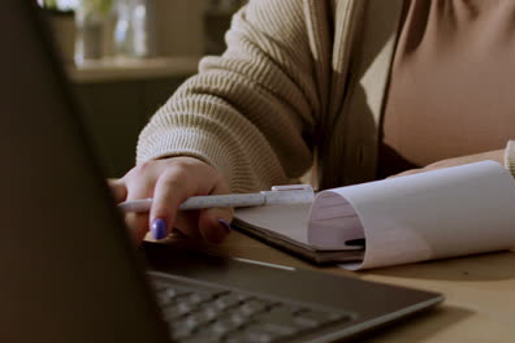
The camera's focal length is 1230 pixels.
Q: Please compute the straight-line distance between the white pen seen at column 233, row 200 and the spot at column 484, row 174. Measure in m.
A: 0.125 m
Q: whats closer to the camera the spot at column 251, row 138 or the white pen seen at column 233, row 200
A: the white pen seen at column 233, row 200
Q: The spot at column 484, row 174 vs the spot at column 82, row 173: is the first one nearer the camera?
A: nope
Q: How much distance separates the camera from the spot at column 102, row 261 in m?
A: 0.347 m
